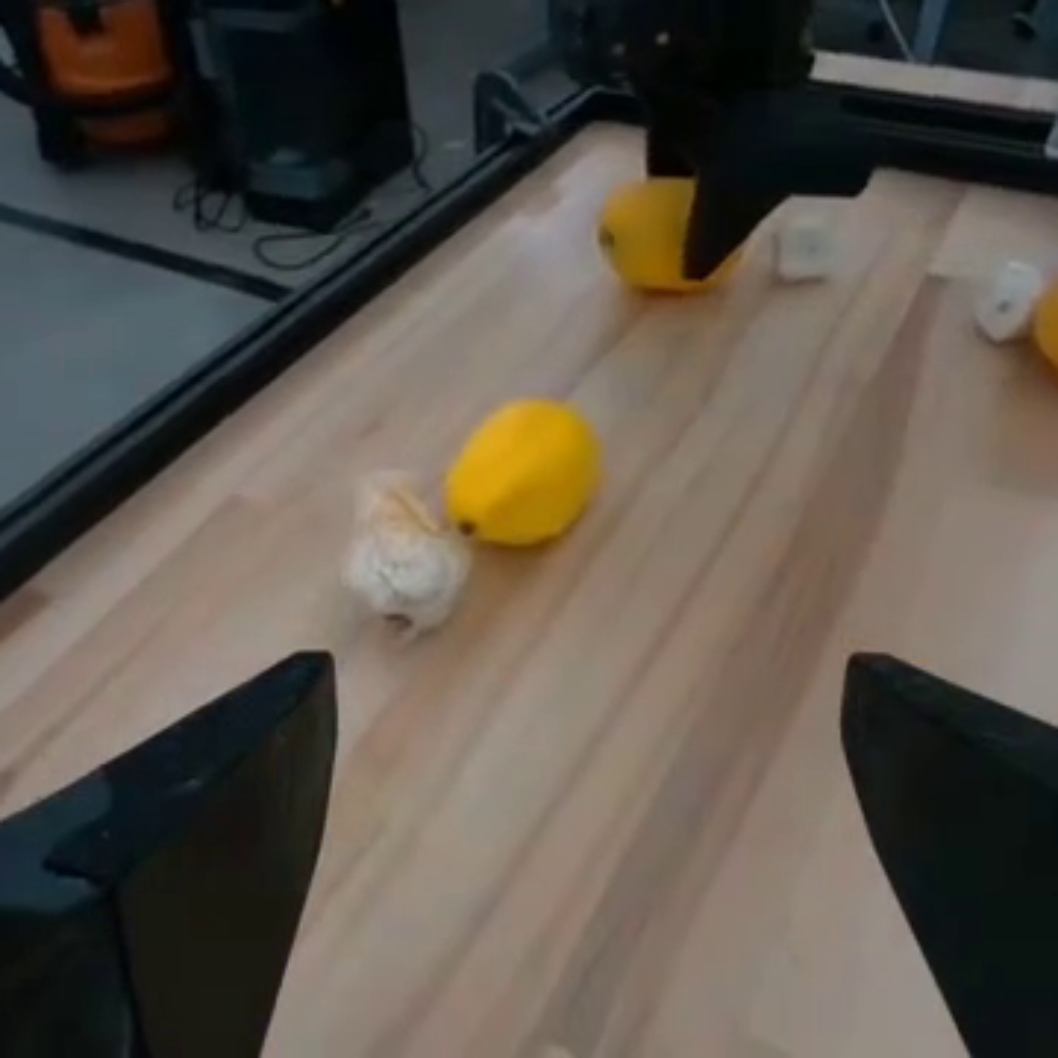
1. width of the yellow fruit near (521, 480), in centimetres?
5.4 centimetres
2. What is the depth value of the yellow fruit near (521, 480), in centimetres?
33.2 centimetres
